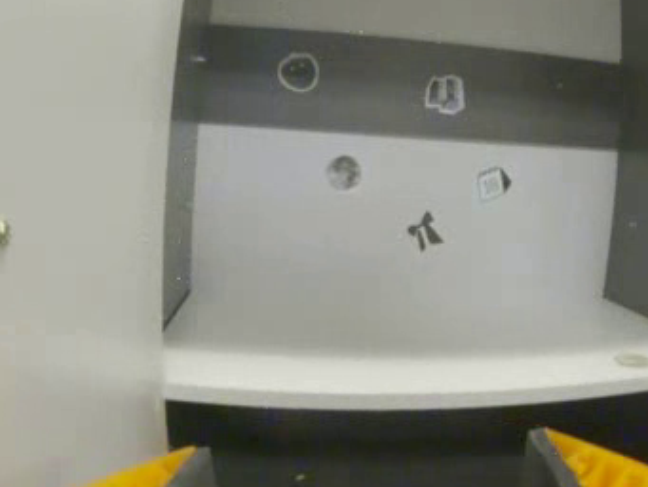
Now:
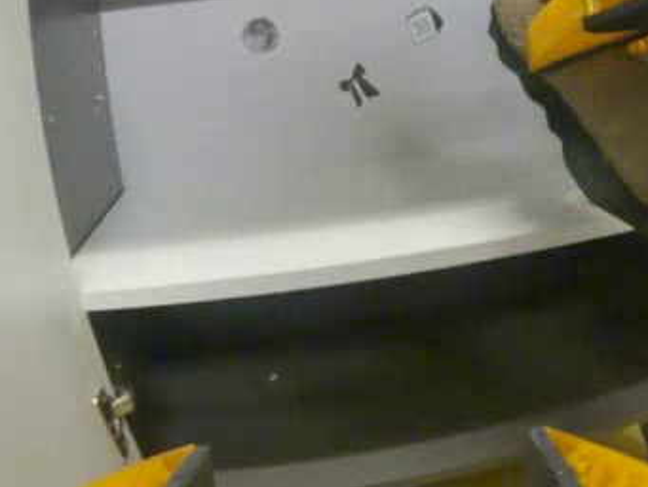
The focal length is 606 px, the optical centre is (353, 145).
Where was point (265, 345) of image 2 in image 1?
[292, 452]
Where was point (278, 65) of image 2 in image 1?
[355, 202]
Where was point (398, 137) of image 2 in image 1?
[453, 286]
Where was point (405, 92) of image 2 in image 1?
[466, 244]
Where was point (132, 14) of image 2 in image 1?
[228, 131]
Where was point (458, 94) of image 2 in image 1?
[513, 253]
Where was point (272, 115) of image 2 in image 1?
[341, 243]
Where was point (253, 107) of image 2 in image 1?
[325, 234]
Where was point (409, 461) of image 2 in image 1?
out of view
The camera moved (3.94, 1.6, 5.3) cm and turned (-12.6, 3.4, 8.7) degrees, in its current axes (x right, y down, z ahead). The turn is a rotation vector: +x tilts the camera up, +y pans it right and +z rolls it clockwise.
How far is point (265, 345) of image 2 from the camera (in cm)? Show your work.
Same point in image 1: (292, 452)
Lens distortion: too large to triangulate
Depth ≈ 62.8 cm
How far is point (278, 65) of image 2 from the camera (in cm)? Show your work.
Same point in image 1: (355, 202)
Lens distortion: too large to triangulate
Depth ≈ 63.3 cm
